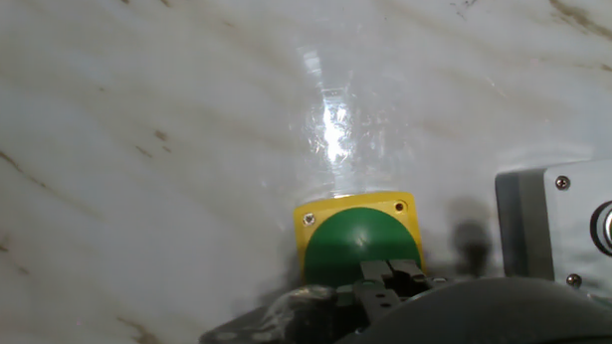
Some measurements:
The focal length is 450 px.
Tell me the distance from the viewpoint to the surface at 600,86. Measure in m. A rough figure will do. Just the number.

0.32

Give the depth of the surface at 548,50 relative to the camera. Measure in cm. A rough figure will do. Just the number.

32

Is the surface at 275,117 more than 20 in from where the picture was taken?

No.

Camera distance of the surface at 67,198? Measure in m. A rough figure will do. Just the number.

0.33

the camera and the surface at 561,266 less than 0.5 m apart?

Yes.

